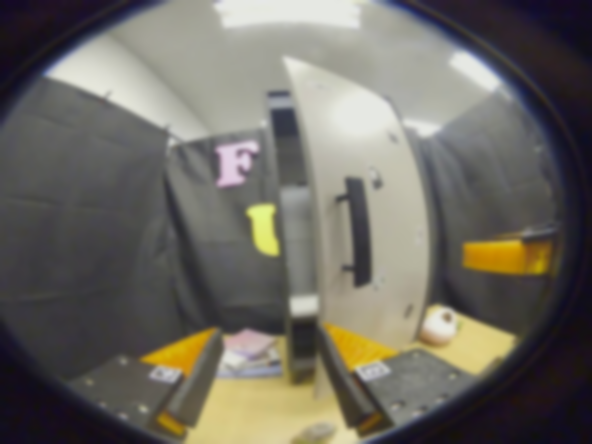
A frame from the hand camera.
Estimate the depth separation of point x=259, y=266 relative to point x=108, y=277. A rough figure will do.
roughly 415mm
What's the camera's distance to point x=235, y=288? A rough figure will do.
roughly 867mm
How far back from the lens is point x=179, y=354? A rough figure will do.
roughly 74mm
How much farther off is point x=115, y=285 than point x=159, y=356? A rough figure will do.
roughly 435mm
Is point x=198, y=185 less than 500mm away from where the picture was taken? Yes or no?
no
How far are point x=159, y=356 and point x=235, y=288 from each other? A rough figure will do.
roughly 876mm
